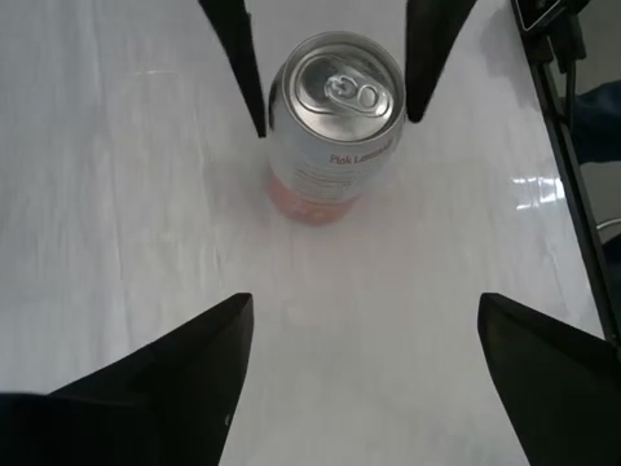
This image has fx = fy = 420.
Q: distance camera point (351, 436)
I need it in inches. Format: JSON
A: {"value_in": 11}
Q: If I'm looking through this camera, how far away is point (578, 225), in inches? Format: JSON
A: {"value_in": 13}
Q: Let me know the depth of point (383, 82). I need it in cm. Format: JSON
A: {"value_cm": 19}
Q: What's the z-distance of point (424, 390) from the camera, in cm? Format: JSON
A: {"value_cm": 28}
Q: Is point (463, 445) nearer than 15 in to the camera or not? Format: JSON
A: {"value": true}
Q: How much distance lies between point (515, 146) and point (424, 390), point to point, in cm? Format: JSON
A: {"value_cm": 20}
